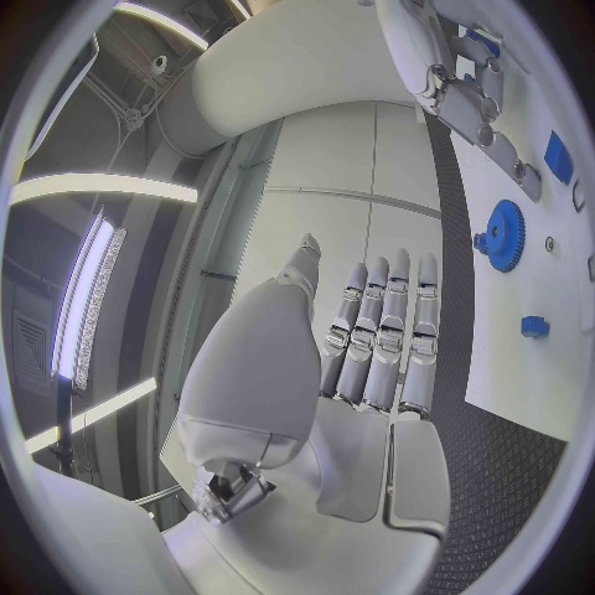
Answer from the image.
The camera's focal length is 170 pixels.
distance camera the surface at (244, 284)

about 3.9 feet

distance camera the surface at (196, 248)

about 5.2 feet

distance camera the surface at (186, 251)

about 5.1 feet

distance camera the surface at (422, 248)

about 2.7 feet

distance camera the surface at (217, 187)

about 5.4 feet

